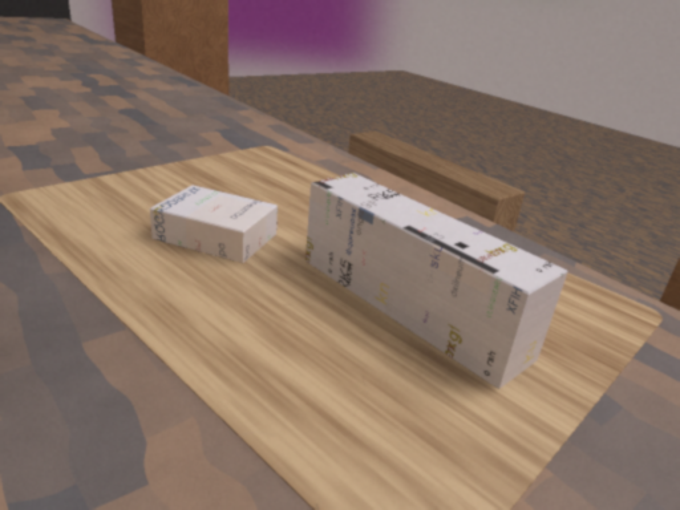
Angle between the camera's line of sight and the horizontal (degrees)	28 deg
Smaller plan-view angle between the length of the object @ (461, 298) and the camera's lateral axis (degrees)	48 deg
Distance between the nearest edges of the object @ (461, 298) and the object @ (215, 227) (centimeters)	3 cm
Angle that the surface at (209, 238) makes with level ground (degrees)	90 deg
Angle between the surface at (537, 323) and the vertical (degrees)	0 deg
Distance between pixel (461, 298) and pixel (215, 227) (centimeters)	16 cm
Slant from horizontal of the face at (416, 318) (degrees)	90 deg
